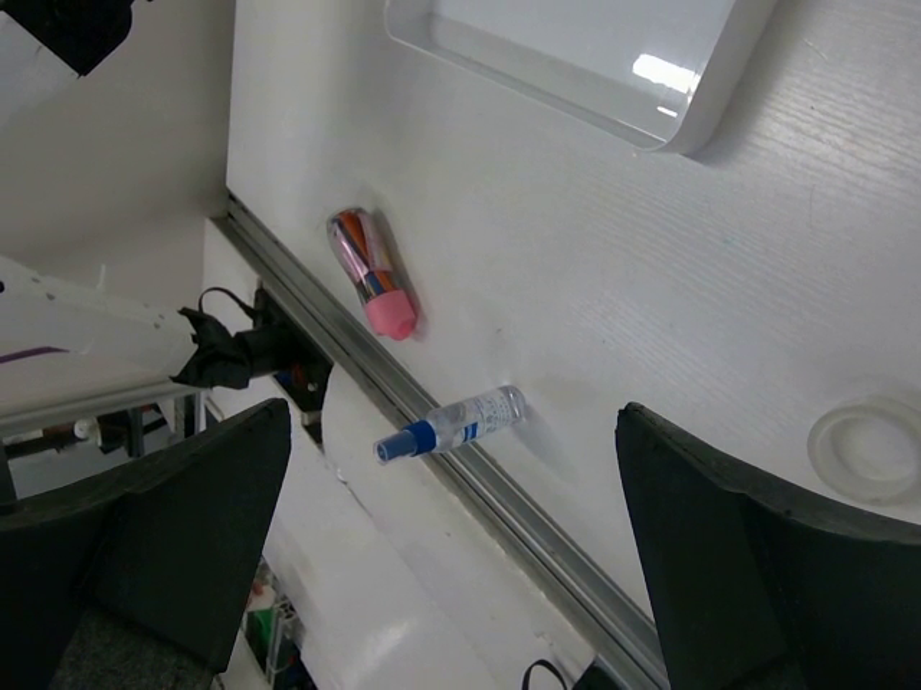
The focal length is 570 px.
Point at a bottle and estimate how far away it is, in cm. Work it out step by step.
Pixel: (455, 424)
Opposite edges: (443, 408), (456, 446)
Size in the image = √((456 − 443)² + (446 − 408)²) = 40 px
Physical size ≈ 2.9 cm
Distance from the camera = focal length × physical size / size in the image = 570 × 2.9 / 40 = 41.3 cm
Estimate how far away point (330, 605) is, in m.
0.815
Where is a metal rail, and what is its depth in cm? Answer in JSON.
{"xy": [577, 585], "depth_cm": 45.3}
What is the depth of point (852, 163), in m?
0.265
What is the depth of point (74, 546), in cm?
7.0
